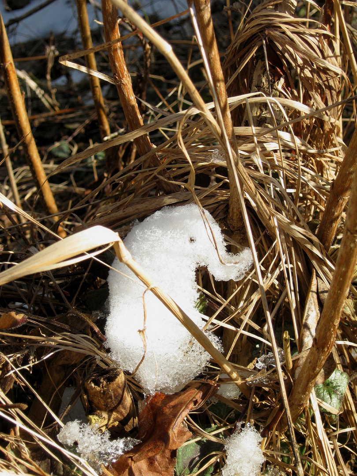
<question>Determine whether the green leaf at pixel (333,388) is narrower than 1 cm. Answer in JSON.</question>
<answer>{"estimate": false}</answer>
<question>Determine whether the snow clump at pixel (175,277) is narrower than 12 cm. Answer in JSON.</question>
<answer>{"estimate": true}</answer>
<question>Roughly how far is the snow clump at pixel (175,277) from the green leaf at pixel (333,388) in the actual scene (cm)? Answer in JSON.</question>
<answer>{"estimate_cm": 14.4}</answer>
<question>Grasp planning: width of the dried reed stem at pixel (180,315) (cm)? Answer in JSON.</question>
<answer>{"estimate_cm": 0.6}</answer>
<question>How long is the snow clump at pixel (175,277) at its longest point (cm)? Answer in JSON.</question>
<answer>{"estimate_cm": 14.1}</answer>
<question>Tell me the distance from the viewpoint to the green leaf at pixel (333,388). I need it in cm. Answer in JSON.</question>
<answer>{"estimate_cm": 34.6}</answer>
<question>ok so the snow clump at pixel (175,277) and the dried reed stem at pixel (180,315), which one is further away from the camera in this shot
Answer in JSON.</question>
<answer>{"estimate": "snow clump"}</answer>
